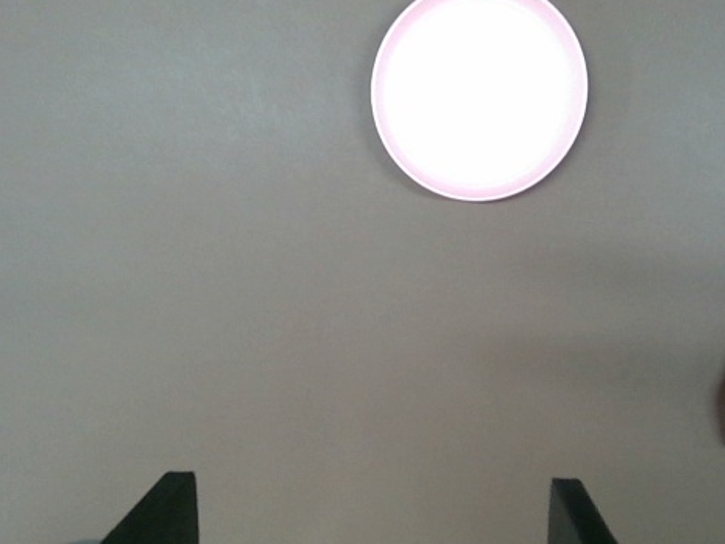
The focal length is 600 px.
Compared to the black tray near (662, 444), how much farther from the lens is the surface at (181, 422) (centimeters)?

No black tray in view.

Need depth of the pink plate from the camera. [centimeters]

56.5

